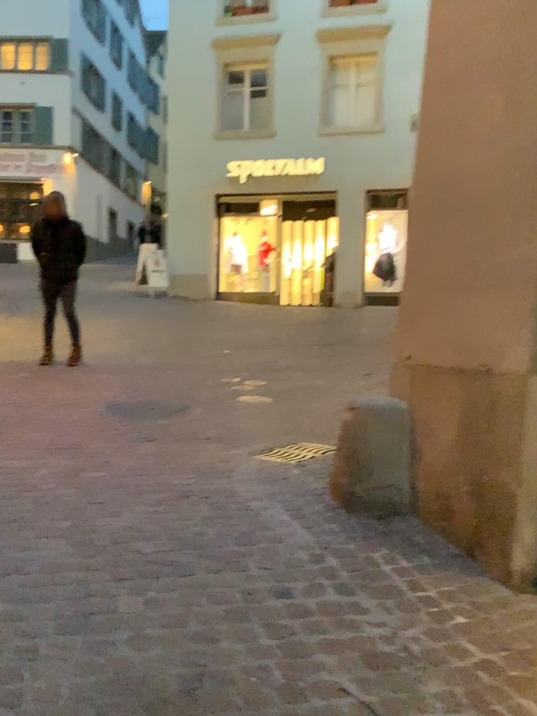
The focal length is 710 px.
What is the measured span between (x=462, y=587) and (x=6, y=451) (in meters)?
2.62

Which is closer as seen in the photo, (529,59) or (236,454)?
(529,59)

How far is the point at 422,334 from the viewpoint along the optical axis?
3226mm

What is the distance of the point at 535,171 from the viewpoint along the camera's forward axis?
2678 millimetres

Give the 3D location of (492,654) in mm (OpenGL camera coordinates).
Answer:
(696, -921, -2195)

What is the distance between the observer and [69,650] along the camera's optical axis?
2.05 m

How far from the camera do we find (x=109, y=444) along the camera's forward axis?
4197 millimetres

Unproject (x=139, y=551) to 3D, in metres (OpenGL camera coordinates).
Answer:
(-0.50, -0.75, -2.73)

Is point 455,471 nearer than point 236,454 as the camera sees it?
Yes

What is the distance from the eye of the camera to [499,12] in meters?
2.90

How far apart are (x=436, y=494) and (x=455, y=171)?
4.68 ft

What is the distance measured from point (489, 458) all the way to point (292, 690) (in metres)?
1.31

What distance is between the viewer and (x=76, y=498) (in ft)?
10.7

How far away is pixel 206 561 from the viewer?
2.70 meters

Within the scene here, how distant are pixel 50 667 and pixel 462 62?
112 inches

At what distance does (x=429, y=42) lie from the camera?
10.8 ft

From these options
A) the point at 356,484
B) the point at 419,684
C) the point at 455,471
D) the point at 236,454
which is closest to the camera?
the point at 419,684

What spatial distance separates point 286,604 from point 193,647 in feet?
1.36

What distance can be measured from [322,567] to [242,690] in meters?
0.82

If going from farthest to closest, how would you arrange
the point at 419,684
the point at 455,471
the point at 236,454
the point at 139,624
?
the point at 236,454, the point at 455,471, the point at 139,624, the point at 419,684

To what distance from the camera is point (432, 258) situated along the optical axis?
321 centimetres

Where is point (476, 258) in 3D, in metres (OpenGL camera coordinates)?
(0.87, 0.42, -2.95)
